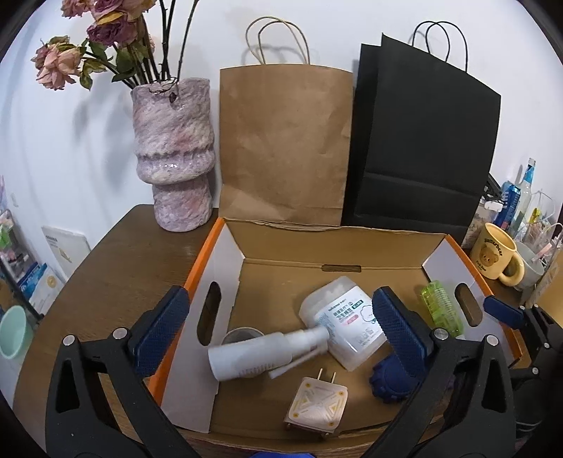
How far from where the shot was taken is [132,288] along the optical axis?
22.5cm

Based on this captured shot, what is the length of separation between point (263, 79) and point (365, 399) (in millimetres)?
397

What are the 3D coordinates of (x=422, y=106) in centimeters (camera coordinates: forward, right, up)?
(21.0, 18.9, 15.5)

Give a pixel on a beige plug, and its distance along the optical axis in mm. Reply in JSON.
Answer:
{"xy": [316, 404], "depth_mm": 114}

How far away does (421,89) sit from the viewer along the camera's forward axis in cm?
19.9

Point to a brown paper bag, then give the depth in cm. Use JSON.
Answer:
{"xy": [284, 144], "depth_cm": 29.3}

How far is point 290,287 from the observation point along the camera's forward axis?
254 mm

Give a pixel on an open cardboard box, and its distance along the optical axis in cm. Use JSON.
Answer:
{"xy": [337, 246], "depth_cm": 26.9}

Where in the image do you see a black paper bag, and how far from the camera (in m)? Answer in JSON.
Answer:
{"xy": [421, 147], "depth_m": 0.238}

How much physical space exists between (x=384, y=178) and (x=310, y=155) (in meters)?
0.108

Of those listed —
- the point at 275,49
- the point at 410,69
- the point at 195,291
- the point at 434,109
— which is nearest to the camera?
the point at 195,291

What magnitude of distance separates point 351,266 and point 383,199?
0.105 metres

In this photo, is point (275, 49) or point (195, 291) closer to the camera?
point (195, 291)

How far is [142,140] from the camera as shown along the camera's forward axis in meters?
0.235

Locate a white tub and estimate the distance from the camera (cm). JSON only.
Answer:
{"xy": [346, 326], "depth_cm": 16.5}

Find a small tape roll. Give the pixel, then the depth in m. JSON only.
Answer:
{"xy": [240, 334], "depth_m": 0.175}

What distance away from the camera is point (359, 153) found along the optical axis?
0.890ft

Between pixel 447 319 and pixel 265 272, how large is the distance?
9.35 inches

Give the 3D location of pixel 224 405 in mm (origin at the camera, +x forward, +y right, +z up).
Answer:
(130, -46, -153)

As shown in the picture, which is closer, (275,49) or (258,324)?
(258,324)

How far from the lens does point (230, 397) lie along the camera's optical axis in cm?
13.7

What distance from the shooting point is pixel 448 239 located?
0.805 feet

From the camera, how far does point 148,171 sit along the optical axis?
0.257 m
